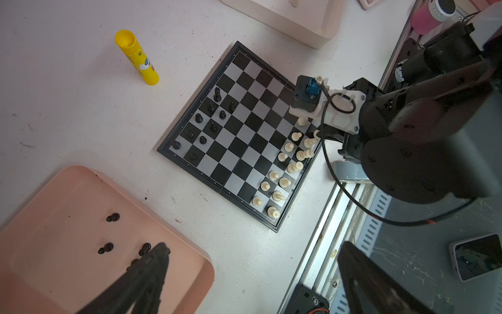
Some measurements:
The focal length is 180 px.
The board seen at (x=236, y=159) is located 22.9 cm from the end effector's fingertips.
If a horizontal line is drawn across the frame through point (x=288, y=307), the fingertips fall above it.
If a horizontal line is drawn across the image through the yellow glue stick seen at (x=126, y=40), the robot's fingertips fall below it.
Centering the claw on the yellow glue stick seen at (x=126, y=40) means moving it 16.8 cm left and 11.0 cm up.
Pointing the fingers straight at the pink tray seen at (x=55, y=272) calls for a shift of 29.7 cm left and 18.0 cm down.
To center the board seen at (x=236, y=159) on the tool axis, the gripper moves 2.6 cm left and 6.2 cm down.
